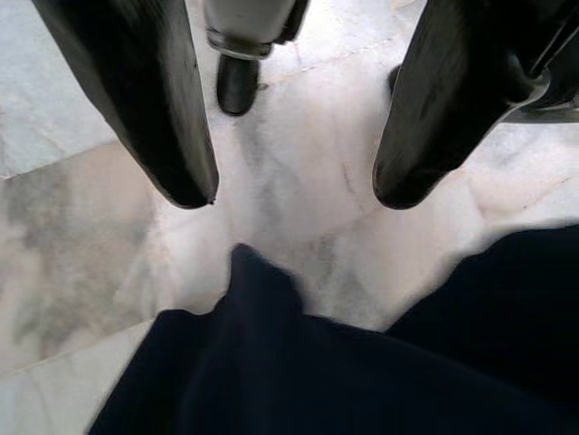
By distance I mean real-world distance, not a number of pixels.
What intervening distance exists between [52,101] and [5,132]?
0.327 ft

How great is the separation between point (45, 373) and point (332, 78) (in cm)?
74.9

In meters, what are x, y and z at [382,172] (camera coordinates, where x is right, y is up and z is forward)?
(0.028, 0.015, 0.106)

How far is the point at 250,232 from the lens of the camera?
25.47 inches

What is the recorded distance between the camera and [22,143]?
623mm

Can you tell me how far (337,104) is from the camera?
2.117 ft

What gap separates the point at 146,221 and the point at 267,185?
0.751 ft

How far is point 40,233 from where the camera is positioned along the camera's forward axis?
63.3 cm

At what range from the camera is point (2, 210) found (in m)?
0.628

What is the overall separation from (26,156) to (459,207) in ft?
2.594

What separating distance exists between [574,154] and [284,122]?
569 mm

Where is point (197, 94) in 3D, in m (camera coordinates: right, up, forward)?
(-0.020, 0.028, 0.078)

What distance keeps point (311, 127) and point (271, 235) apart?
0.683 feet

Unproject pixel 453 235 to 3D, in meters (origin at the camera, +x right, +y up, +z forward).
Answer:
(0.310, -0.023, 0.666)

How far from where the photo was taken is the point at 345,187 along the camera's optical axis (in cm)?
65.2

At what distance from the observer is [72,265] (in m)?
0.639

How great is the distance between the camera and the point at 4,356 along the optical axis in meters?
0.640

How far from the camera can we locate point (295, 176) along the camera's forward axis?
0.648 metres
